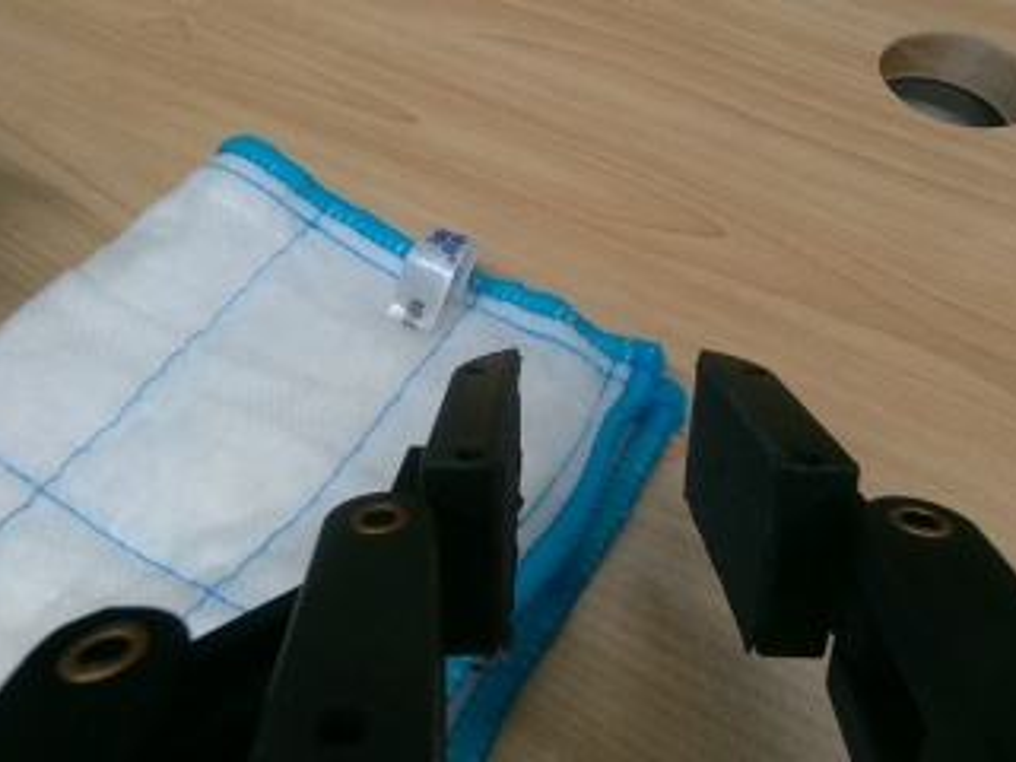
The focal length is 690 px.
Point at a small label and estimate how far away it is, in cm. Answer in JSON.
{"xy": [439, 261], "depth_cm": 15.4}
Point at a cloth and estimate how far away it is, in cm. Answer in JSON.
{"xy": [115, 465], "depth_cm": 14.1}
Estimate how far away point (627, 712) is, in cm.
12.3
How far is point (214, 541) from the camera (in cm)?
13.6
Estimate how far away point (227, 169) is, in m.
0.170
